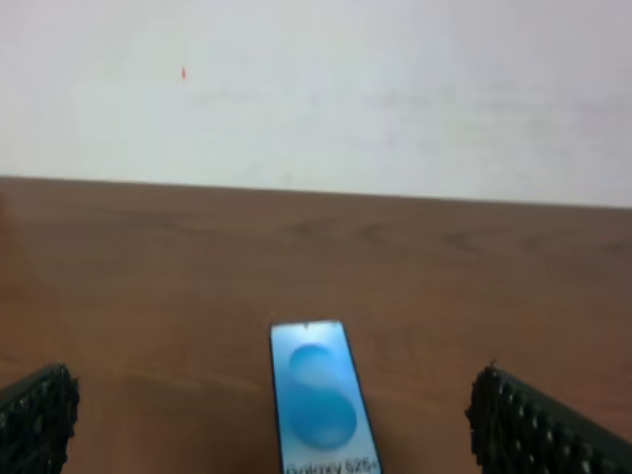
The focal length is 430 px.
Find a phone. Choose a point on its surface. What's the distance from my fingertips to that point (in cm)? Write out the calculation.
Where the fingertips would meet: at (272, 388), depth ≈ 9.5 cm
Phone: at (328, 447), depth ≈ 33.0 cm
Forward = object depth − fingertip depth = 33.0 − 9.5 = 23.5 cm
Right of the fingertips ≈ 4.1 cm
Down from the fingertips ≈ 12.9 cm
Total distance = √(forward² + right² + down²) = √(23.5² + 4.1² + 12.9²) = 27.1 cm
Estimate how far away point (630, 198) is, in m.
0.602
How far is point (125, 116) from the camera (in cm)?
62.6
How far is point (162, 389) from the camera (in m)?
0.383
